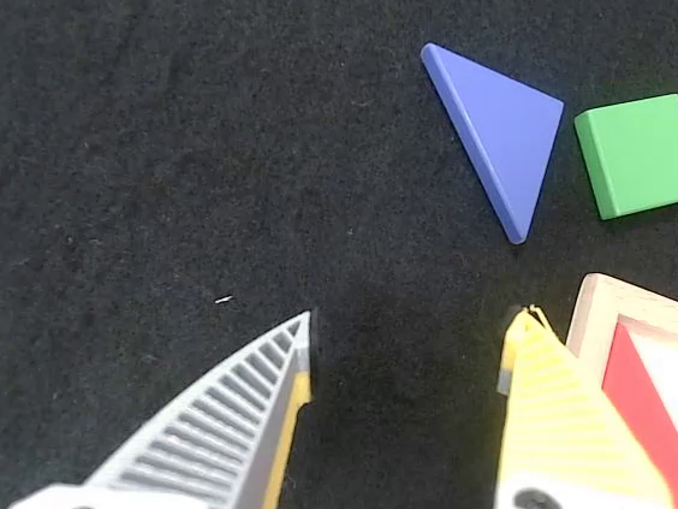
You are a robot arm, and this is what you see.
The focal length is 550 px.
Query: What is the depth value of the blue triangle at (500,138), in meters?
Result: Depth: 0.167 meters.
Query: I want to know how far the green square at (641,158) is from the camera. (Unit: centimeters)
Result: It's 17.2 centimeters away.
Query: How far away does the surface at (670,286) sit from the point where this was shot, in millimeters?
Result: It's 178 millimeters away.
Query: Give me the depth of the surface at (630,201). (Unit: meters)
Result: It's 0.170 meters away.
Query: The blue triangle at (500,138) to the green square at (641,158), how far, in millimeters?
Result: They're about 46 millimeters apart.
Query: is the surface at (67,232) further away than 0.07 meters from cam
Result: yes
